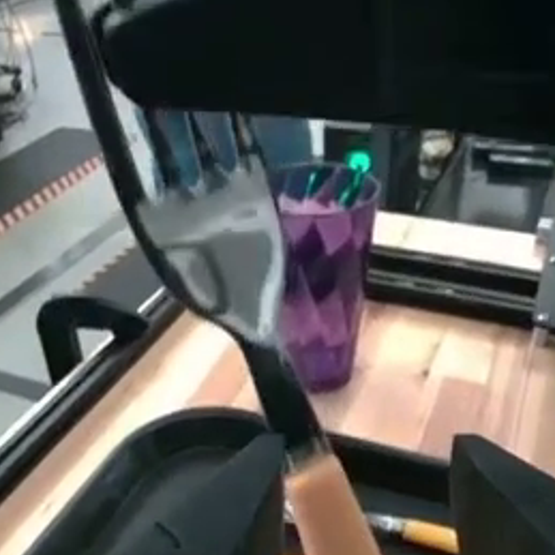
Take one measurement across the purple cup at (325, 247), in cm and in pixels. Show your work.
Real size: about 17.2 cm
Opposite edges: (325, 163), (325, 391)
Size in the image = 391 - 163 = 228 px
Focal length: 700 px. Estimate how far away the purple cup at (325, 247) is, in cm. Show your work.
Depth = focal length * real size / size in the image = 700 * 17.2 / 228 = 52.8 cm
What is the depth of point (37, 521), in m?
0.440
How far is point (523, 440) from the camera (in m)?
0.500
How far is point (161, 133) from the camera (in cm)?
9.7
